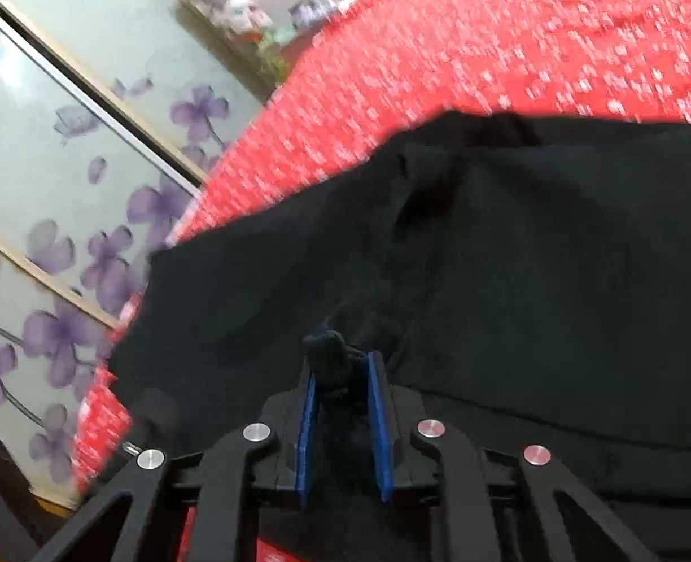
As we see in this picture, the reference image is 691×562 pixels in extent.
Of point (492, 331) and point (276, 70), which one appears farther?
point (276, 70)

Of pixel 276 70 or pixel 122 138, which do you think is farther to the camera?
pixel 276 70

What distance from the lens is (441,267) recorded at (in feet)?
0.464

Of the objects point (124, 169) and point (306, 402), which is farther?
point (124, 169)

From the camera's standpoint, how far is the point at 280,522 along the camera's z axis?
11.0 centimetres

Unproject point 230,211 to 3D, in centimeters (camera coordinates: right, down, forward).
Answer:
(-14.1, -8.5, 40.7)

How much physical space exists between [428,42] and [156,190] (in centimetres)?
138.8

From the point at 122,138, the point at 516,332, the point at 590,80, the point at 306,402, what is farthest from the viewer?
the point at 122,138

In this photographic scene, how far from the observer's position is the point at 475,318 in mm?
123

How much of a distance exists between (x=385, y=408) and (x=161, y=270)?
1.085 feet

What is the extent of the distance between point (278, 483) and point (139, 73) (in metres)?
1.847

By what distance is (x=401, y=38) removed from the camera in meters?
0.434

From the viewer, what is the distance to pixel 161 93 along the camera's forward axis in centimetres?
134.2

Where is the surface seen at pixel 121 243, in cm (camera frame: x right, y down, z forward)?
(-94.0, -15.6, 123.7)

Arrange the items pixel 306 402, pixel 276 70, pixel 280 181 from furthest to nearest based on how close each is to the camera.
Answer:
pixel 276 70
pixel 280 181
pixel 306 402

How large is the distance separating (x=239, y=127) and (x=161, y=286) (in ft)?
5.440

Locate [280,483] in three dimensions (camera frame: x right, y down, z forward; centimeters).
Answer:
(-1.3, 4.1, 6.1)

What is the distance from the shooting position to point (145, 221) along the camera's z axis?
1330mm

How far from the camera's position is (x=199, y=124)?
151.7cm

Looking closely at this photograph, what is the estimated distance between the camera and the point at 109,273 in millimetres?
1188

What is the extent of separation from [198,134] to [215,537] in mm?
1808

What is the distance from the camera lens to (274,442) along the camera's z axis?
0.236 feet

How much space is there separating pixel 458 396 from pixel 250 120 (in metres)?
1.969
